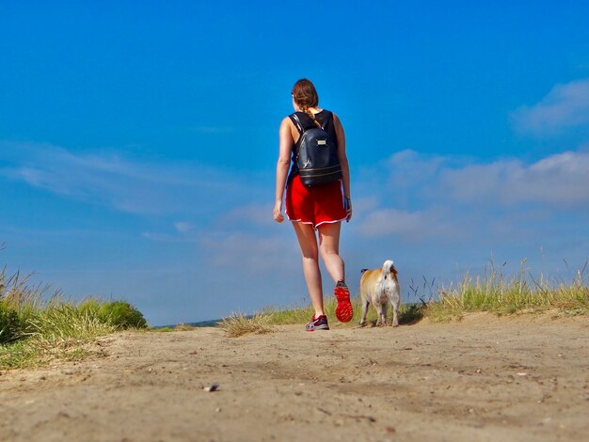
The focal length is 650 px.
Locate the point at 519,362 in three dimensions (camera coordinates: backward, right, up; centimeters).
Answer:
(-475, 164, -103)

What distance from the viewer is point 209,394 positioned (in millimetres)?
3584

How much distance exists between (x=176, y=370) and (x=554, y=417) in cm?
251

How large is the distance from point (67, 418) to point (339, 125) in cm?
599

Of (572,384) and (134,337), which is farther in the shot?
(134,337)

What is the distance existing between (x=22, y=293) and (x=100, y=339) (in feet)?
15.4

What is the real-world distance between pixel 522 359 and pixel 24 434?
11.5 feet

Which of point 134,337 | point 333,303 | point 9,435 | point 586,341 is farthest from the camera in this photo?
point 333,303

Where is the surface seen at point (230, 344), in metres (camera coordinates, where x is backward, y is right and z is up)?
(-6.48, -0.64, -1.23)

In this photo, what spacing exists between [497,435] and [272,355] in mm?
2784

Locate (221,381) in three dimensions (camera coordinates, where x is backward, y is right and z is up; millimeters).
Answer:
(-4055, -453, -996)

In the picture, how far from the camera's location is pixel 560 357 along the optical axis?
502cm

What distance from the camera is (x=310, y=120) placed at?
8211mm

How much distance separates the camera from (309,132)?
8.01 meters

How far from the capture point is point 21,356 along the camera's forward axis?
596 centimetres

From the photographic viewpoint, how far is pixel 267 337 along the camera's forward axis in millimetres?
7148

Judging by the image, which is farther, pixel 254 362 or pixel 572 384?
pixel 254 362

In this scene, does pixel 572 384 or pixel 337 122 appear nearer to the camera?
pixel 572 384

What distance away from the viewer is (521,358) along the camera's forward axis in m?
4.92

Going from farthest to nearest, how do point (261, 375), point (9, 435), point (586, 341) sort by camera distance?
point (586, 341)
point (261, 375)
point (9, 435)

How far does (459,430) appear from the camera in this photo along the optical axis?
3.04 metres

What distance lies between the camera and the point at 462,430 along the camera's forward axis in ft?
9.99

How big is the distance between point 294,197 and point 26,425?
5442mm
